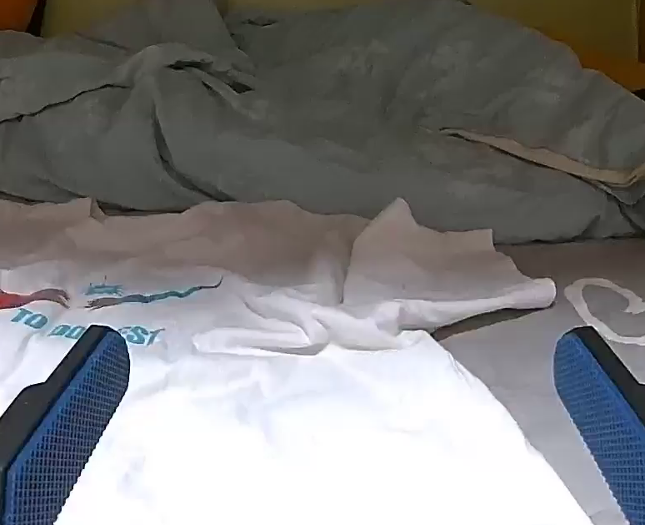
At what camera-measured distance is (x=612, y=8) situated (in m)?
1.02

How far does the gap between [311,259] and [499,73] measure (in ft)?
1.54

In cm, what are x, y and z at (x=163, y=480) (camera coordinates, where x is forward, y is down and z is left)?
(19.3, 9.2, 6.5)

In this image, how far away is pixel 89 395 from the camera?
0.09 meters

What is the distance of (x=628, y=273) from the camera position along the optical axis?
0.42 meters

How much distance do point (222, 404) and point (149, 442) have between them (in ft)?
0.15

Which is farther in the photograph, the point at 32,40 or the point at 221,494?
the point at 32,40

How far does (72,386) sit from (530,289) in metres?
0.33

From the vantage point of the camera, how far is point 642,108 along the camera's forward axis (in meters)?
0.52

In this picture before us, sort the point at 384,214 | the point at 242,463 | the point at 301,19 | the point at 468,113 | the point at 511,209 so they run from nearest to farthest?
the point at 242,463
the point at 384,214
the point at 511,209
the point at 468,113
the point at 301,19

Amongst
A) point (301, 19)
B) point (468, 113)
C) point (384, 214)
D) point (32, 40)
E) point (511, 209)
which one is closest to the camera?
point (384, 214)

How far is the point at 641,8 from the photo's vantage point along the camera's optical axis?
101.4cm

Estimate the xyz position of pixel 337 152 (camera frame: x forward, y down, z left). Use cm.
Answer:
(51.5, -11.2, -1.6)

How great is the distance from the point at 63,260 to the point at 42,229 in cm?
8.0

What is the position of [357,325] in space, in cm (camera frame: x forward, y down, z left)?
(29.4, 3.6, -2.0)

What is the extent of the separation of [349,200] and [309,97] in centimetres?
19.4

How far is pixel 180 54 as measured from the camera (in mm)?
634

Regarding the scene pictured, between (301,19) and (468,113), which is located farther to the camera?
(301,19)

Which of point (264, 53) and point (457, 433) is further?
point (264, 53)

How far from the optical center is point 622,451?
0.245ft

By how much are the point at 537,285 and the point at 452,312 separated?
0.09 m

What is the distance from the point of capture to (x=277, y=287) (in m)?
0.36

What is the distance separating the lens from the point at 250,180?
20.48 inches
